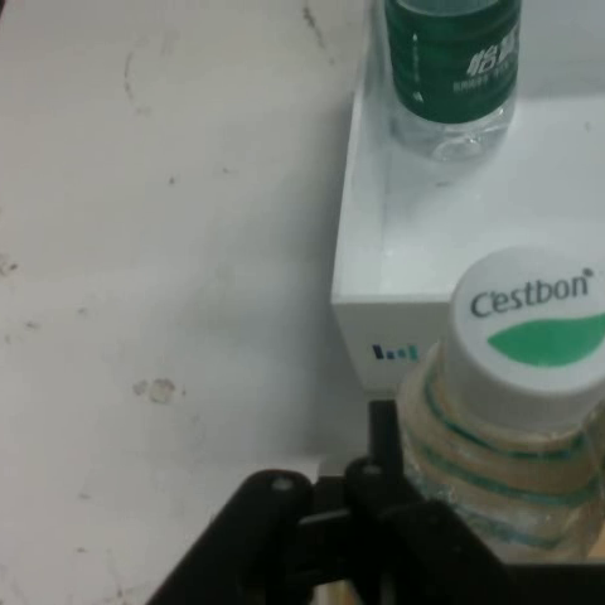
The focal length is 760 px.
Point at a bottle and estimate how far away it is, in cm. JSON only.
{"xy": [451, 47], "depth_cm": 32.3}
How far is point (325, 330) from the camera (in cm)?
36.3
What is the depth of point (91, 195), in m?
0.429
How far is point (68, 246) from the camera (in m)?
0.414
